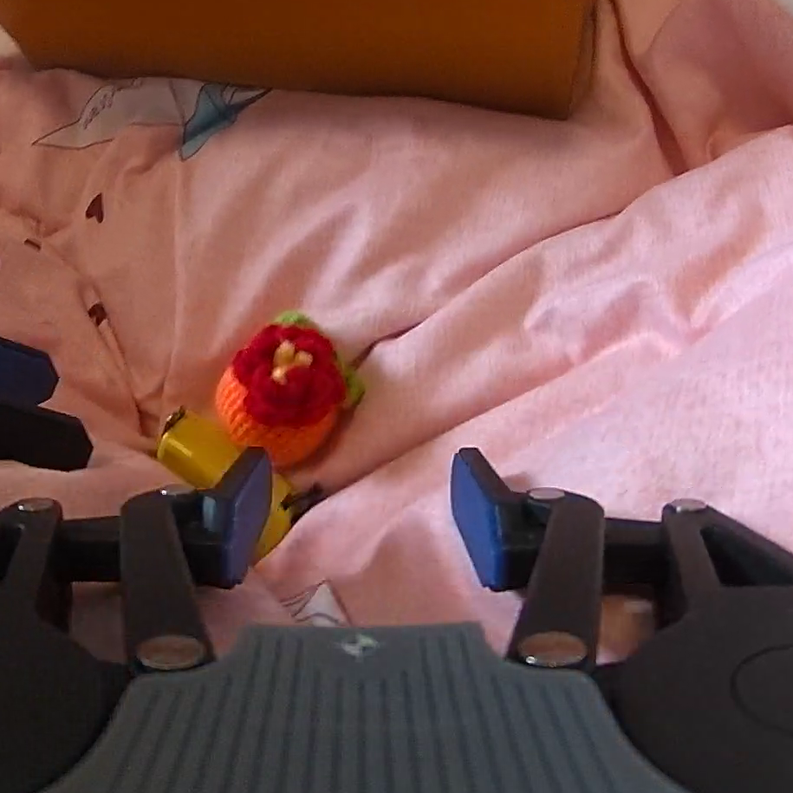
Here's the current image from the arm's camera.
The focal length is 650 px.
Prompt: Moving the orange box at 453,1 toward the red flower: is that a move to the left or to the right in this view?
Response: left

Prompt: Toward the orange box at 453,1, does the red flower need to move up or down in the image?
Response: up

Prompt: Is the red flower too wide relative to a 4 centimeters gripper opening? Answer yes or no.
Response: no

